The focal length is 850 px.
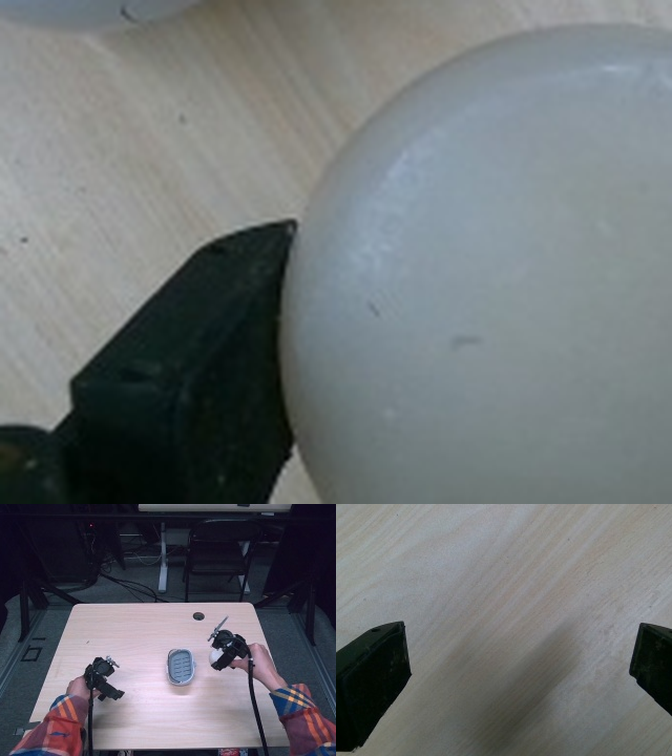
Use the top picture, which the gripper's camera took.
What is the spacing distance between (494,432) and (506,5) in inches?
5.47

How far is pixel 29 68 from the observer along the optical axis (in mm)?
202

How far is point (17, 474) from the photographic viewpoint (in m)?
0.07

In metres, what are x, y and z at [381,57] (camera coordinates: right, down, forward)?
(0.011, -0.045, 0.195)

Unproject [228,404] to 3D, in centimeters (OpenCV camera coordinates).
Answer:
(-0.9, 1.3, 7.7)

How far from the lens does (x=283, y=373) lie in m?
0.09

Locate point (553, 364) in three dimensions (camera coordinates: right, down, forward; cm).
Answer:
(2.0, 1.0, 7.5)

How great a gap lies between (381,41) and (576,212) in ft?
0.43

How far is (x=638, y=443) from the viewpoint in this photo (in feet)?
0.25

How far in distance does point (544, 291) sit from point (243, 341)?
27mm

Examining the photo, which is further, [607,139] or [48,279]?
[48,279]

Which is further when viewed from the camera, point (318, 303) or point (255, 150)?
point (255, 150)

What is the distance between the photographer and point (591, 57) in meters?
0.07

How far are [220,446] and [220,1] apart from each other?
143mm

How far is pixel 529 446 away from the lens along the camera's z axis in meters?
0.08

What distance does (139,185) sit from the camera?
0.657ft

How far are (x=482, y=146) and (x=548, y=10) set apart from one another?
13.2 centimetres

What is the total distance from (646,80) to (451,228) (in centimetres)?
2.2

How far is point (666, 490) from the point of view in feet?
0.25

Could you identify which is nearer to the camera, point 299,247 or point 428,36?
point 299,247

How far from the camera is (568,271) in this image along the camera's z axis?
0.07m
